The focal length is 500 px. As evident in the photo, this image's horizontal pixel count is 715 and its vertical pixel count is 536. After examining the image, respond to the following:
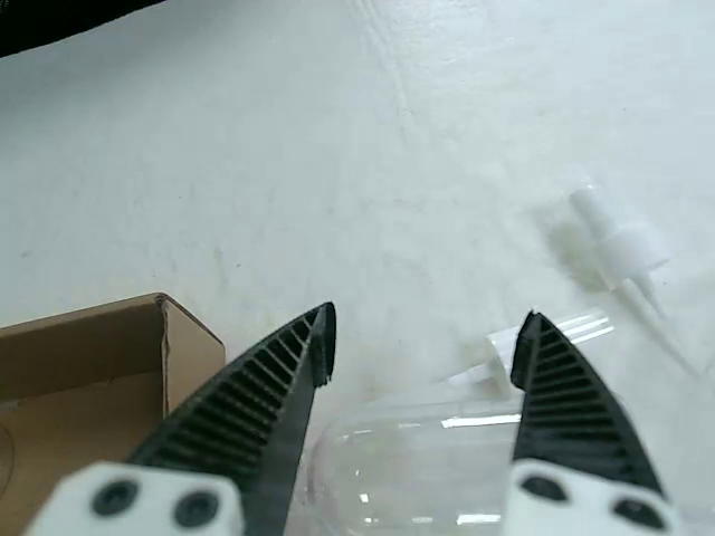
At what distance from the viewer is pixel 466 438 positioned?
0.187 m

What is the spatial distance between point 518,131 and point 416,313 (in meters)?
0.114

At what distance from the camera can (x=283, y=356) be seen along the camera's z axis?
0.117 m

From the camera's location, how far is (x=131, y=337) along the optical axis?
189 mm

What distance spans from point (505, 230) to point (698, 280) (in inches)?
3.08

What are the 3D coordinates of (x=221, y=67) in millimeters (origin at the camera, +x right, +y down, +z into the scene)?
(-93, -129, 324)

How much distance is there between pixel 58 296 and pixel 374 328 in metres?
0.162

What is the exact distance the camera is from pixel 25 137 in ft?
1.059

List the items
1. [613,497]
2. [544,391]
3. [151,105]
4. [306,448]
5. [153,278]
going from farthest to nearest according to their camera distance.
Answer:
1. [151,105]
2. [153,278]
3. [306,448]
4. [544,391]
5. [613,497]

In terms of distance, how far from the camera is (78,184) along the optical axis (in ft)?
0.955

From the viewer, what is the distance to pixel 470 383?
197 mm

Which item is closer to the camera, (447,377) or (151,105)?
(447,377)

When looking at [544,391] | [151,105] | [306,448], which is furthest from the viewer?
[151,105]

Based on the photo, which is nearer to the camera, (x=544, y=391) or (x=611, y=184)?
(x=544, y=391)

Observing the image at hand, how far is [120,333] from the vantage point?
0.186 meters

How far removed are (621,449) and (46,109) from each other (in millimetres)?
381

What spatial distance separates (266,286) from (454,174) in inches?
4.22

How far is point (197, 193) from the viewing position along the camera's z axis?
10.72 inches

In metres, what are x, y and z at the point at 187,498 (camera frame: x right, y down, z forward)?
(-0.026, 0.033, 0.072)

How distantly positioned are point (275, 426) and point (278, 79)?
0.855 ft

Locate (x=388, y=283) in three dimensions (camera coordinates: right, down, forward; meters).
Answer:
(0.009, 0.007, 0.226)

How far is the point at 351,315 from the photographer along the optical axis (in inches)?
8.69
